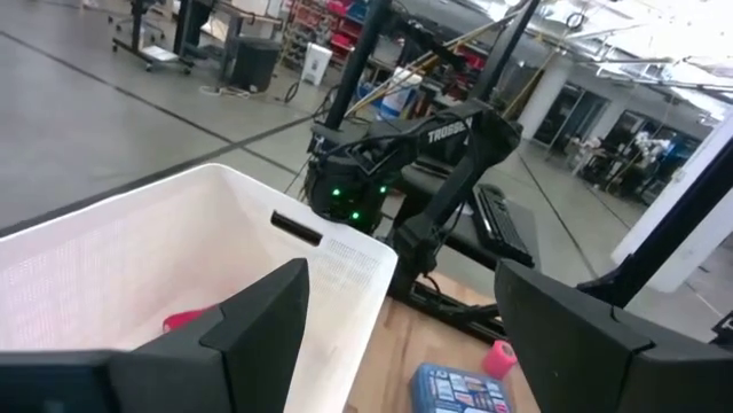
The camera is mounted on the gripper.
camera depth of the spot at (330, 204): 52.7 cm.
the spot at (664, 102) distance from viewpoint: 502.6 cm.
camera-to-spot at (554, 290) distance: 8.3 cm.
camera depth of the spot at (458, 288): 92.6 cm.
